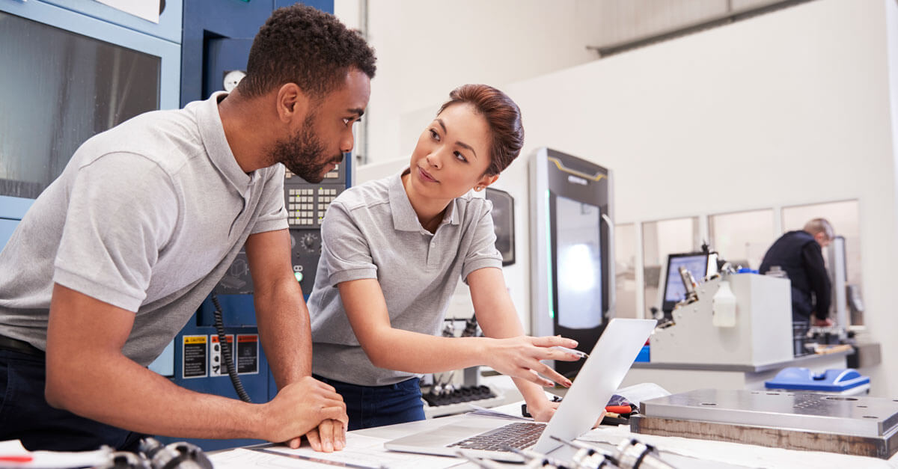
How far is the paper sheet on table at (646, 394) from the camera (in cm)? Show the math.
Opposite edges: (615, 394), (671, 392)
Actual size ≈ 13.8 cm
Size in the image = √((671 − 615)² + (394 − 392)²) = 56 px
Focal length ≈ 670 px
Distance = focal length × actual size ÷ size in the image = 670 × 13.8 ÷ 56 = 165.1 cm
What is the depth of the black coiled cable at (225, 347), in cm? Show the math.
Opposite edges: (211, 292), (245, 402)
Actual size ≈ 32.1 cm
Size in the image = √((245 − 211)² + (402 − 292)²) = 115 px
Distance = focal length × actual size ÷ size in the image = 670 × 32.1 ÷ 115 = 187.0 cm
